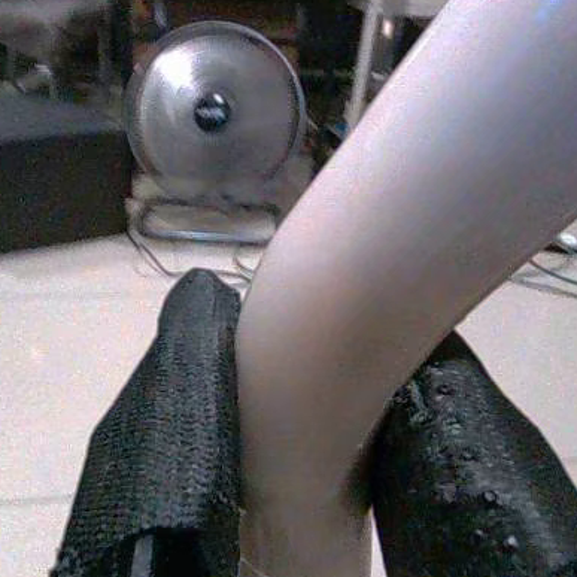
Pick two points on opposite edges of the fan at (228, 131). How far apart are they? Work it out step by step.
Physical span ≈ 40.5 cm
Opposite edges: (127, 131), (303, 131)
Span in the image = 303 - 127 = 176 px
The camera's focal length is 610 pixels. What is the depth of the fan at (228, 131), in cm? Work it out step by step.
Depth = focal length * physical span / span in the image = 610 * 40.5 / 176 = 140.4 cm
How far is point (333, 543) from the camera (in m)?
0.080
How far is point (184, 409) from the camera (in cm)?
6.1
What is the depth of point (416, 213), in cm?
6.1
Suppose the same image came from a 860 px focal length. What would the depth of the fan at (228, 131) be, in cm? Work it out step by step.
Depth = focal length * physical span / span in the image = 860 * 40.5 / 176 = 197.9 cm
